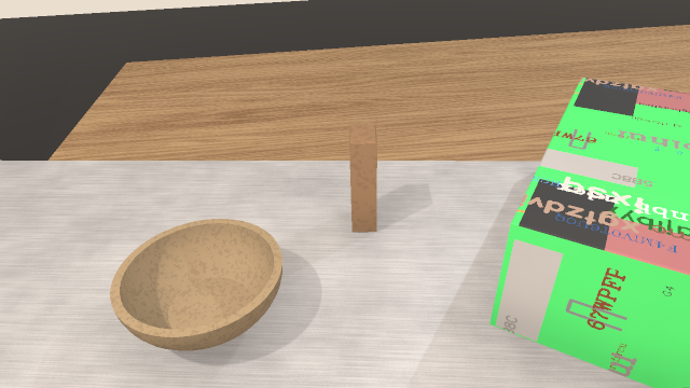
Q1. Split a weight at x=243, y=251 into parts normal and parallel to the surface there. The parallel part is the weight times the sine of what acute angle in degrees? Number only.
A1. 57

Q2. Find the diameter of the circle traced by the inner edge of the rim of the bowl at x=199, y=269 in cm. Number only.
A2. 8.7

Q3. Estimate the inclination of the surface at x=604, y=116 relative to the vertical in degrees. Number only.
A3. 90

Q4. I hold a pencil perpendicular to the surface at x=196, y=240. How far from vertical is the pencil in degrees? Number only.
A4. 70

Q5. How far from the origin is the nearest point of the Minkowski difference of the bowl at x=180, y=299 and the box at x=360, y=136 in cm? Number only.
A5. 6.8

